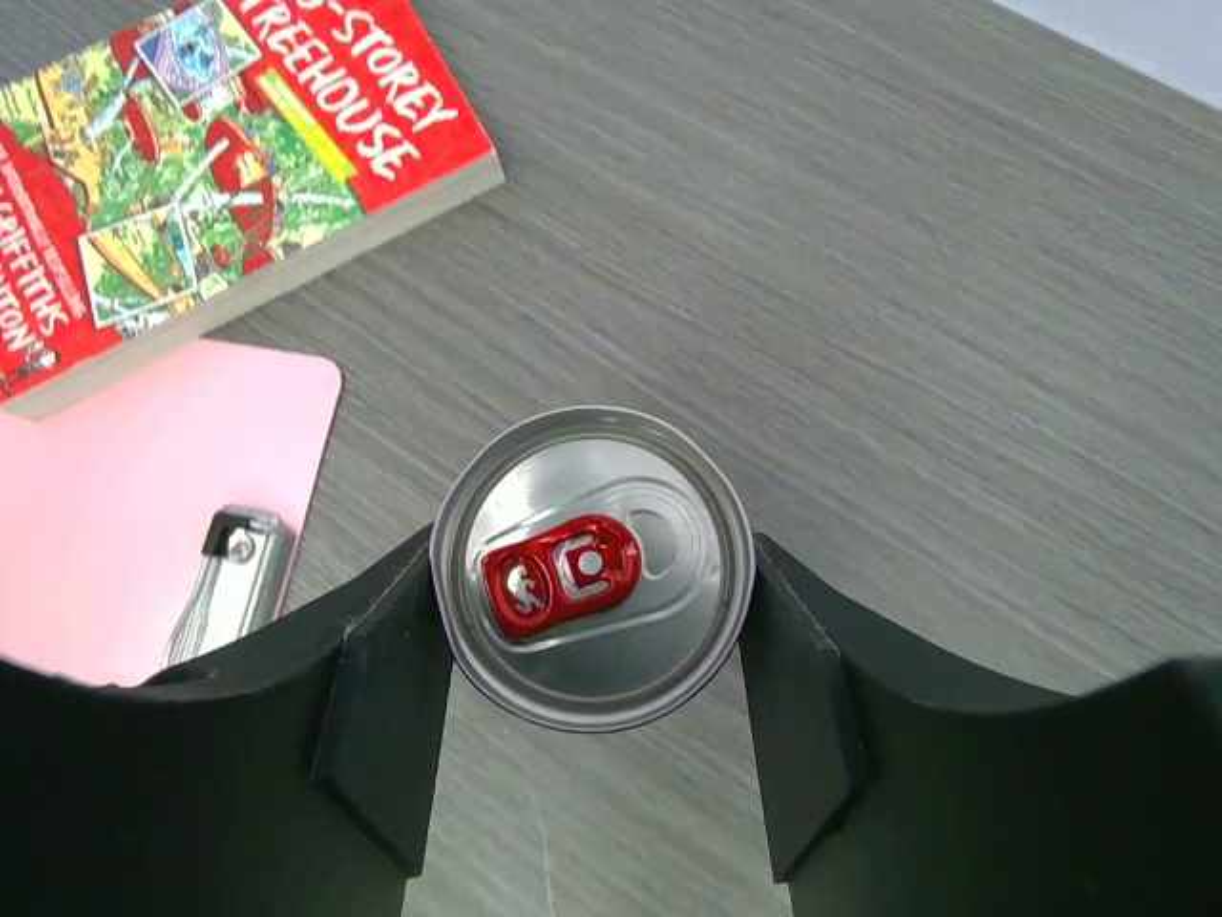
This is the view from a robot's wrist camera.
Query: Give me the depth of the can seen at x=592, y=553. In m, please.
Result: ~0.118 m
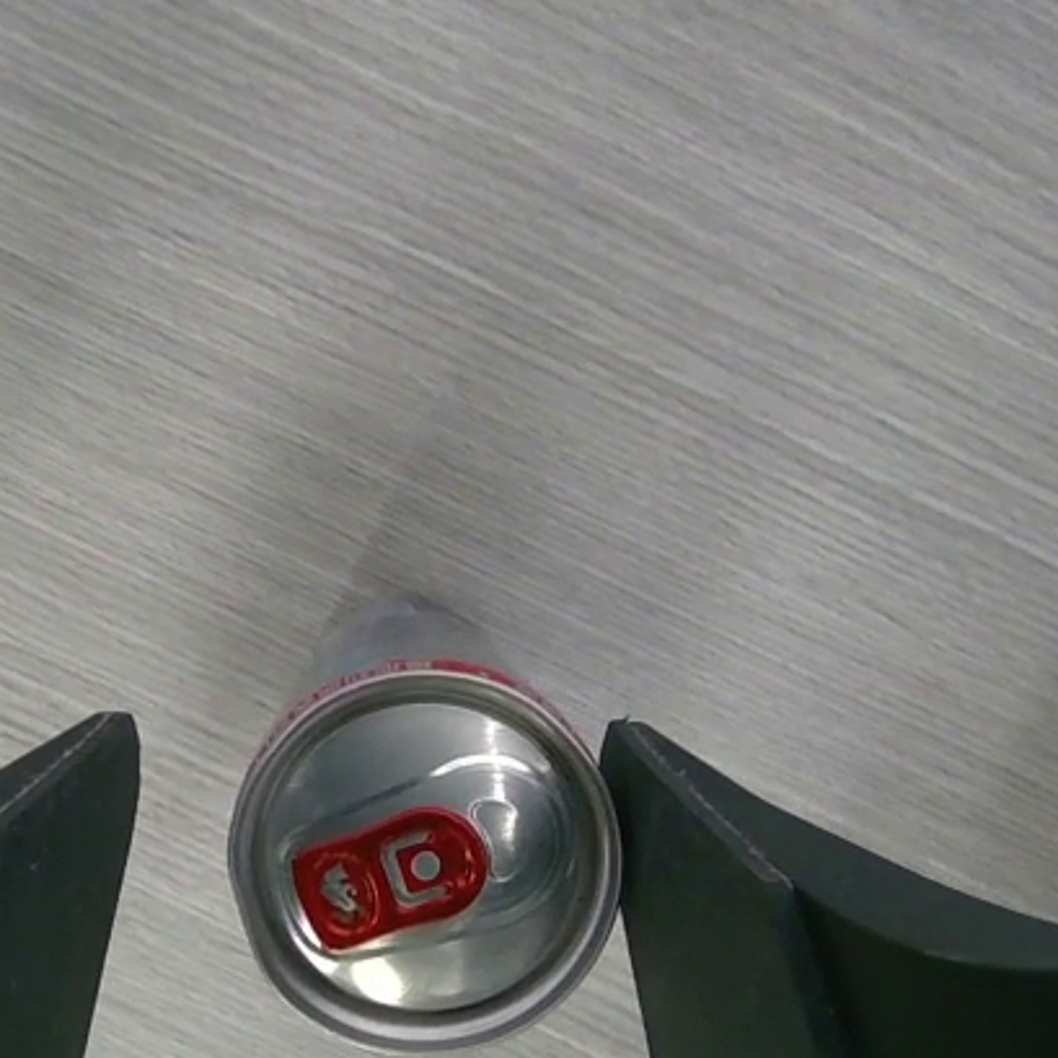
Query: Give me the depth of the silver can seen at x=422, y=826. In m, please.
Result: ~0.128 m
